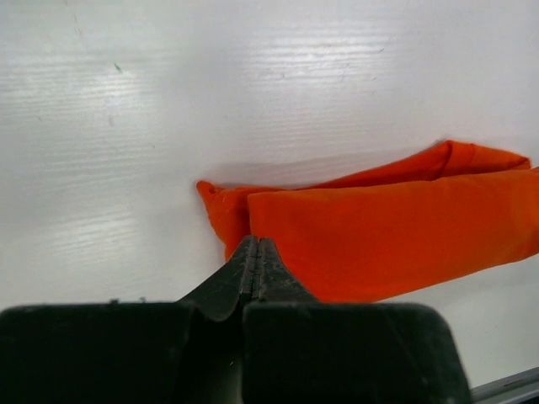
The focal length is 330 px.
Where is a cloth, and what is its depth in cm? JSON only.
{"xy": [444, 214], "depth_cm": 20.9}
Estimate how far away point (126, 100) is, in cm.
18.2
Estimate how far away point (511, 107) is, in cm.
24.9
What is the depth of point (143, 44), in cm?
17.6
